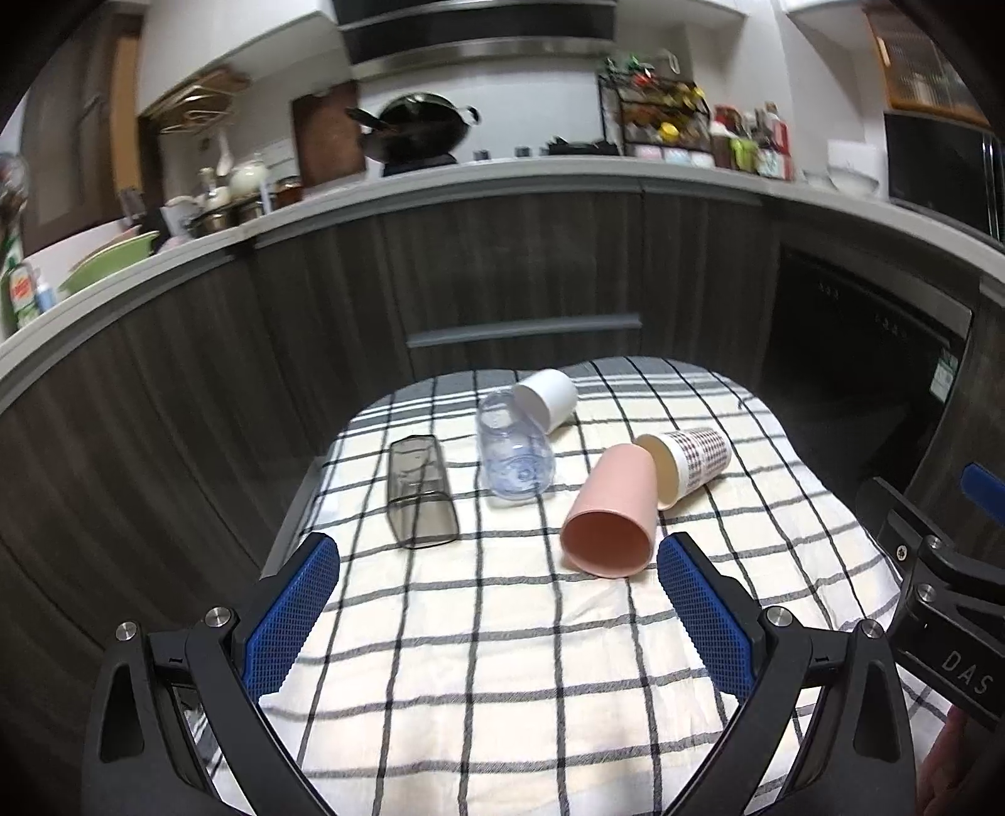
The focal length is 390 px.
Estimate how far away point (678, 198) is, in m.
0.715
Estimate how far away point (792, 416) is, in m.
0.828
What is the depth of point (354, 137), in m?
1.016
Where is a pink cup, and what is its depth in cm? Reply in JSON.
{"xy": [608, 528], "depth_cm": 31.1}
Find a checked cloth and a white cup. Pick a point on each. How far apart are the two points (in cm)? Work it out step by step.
Checked cloth: at (472, 675), depth ≈ 23.1 cm
White cup: at (546, 395), depth ≈ 41.8 cm
Offset in the image plane ≈ 22.2 cm
Depth offset = 41.8 - 23.1 = 18.7 cm
Distance = √(offset in the image plane² + depth offset²) = √(22.2² + 18.7²) = 29.0 cm
